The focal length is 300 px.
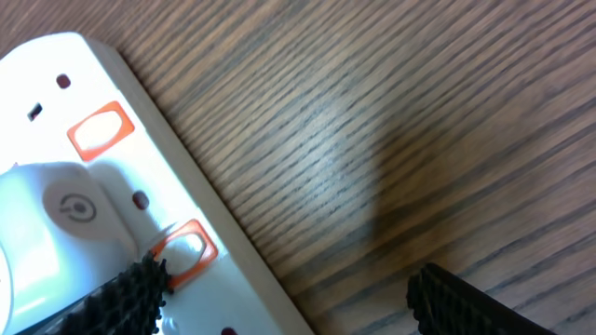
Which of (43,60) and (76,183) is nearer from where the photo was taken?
(76,183)

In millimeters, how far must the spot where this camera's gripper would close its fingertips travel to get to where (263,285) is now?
19

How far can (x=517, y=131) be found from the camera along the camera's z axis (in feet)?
0.328

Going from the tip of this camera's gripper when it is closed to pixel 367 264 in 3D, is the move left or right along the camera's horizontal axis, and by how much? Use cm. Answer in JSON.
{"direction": "right", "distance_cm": 2.7}

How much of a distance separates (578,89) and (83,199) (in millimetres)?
155

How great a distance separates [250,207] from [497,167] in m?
0.091

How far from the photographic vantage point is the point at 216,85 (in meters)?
0.125

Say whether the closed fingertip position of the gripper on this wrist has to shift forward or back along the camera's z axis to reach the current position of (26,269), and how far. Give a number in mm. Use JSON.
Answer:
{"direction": "back", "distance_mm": 21}

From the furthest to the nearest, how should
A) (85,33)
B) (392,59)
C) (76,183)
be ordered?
(85,33) → (392,59) → (76,183)

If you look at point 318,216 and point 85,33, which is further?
point 85,33

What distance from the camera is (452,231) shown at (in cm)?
10.5

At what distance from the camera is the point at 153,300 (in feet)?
0.292

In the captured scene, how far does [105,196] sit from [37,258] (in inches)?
1.02

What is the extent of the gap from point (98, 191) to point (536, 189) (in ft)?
0.462

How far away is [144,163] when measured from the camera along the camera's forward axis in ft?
0.352

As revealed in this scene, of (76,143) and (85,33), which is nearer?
(76,143)

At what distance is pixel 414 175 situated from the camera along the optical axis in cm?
10.8

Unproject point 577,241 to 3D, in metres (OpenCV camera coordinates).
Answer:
(0.091, 0.024, 0.097)

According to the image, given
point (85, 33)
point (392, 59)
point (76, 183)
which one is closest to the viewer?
point (76, 183)

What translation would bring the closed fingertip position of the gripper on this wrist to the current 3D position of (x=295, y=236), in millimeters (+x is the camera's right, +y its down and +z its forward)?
(0, -7, 24)

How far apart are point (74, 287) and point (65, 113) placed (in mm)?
69

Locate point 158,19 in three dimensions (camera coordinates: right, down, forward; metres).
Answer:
(-0.060, -0.065, 0.132)

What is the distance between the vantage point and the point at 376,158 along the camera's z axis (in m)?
0.111

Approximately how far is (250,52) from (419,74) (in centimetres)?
6.5

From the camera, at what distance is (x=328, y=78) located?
4.50 inches

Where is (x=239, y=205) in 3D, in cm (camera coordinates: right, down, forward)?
(-2.3, 1.6, 12.4)

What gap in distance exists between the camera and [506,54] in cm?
10.0
